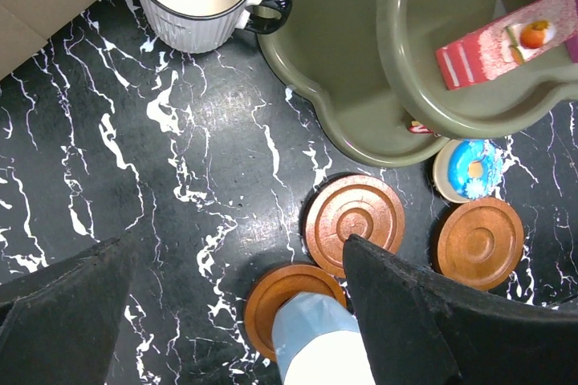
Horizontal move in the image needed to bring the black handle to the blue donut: right.
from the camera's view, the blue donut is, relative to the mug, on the right.
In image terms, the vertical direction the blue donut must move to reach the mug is up.
